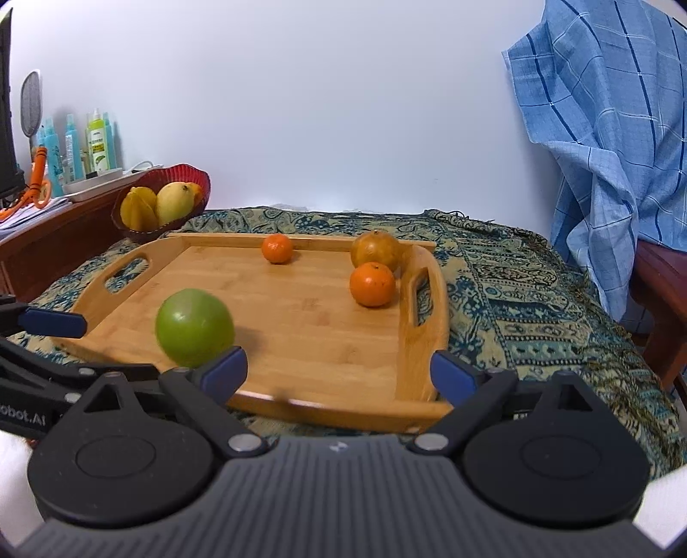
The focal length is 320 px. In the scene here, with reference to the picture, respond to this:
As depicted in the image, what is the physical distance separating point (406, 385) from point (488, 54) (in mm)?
676

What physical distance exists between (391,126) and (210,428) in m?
0.677

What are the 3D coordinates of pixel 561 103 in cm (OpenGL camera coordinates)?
(45.5, 35.0, -47.1)

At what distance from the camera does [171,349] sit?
195 mm

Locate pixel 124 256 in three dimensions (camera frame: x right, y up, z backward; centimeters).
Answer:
(-26.6, 2.1, -33.0)

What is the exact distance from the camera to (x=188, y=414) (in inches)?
2.54

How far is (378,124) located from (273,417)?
0.613 meters

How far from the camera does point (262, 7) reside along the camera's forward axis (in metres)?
0.533

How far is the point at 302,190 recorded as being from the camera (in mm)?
723

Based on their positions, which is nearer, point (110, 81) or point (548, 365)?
point (548, 365)

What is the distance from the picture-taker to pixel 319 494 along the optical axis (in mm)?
43

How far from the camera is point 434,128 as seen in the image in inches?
23.93

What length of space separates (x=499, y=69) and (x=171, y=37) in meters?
0.815

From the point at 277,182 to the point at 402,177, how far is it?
0.288m

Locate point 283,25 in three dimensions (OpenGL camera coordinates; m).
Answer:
(-0.128, 0.558, -0.553)

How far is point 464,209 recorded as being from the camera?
0.671m

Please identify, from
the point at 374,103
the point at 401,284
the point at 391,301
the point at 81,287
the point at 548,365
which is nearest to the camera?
the point at 548,365

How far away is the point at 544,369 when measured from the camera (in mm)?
217

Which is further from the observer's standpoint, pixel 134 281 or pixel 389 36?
pixel 389 36

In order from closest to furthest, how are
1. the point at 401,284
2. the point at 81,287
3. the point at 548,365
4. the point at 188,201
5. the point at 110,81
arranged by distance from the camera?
the point at 548,365 → the point at 401,284 → the point at 81,287 → the point at 188,201 → the point at 110,81

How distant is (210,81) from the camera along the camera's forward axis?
2.086ft

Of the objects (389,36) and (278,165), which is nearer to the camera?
(389,36)

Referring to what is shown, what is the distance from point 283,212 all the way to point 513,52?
1.862ft
